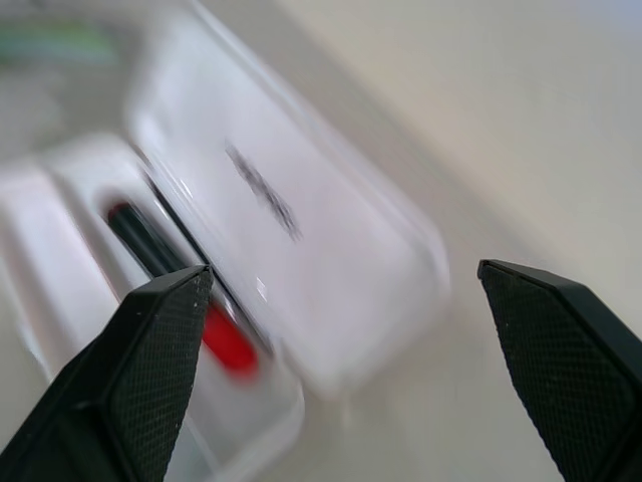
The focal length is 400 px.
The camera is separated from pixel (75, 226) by 22.5 cm.
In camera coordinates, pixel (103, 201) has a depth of 23.5 cm.
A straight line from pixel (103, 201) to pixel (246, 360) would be 13.0 cm long.
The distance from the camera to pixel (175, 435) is 7.6 cm.
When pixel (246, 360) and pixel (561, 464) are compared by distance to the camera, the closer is pixel (561, 464).
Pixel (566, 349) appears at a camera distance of 6.8 cm.
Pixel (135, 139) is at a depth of 26.3 cm.
